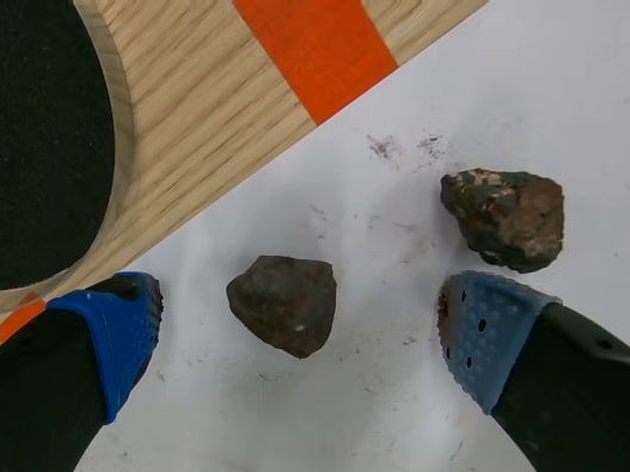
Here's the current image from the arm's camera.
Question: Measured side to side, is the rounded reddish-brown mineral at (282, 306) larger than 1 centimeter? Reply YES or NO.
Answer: YES.

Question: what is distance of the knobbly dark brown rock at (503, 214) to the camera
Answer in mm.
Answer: 87 millimeters.

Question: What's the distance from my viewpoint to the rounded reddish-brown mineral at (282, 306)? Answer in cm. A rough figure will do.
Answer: 10 centimeters.

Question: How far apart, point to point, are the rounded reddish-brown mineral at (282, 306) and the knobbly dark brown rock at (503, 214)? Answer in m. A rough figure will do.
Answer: 0.05 meters.

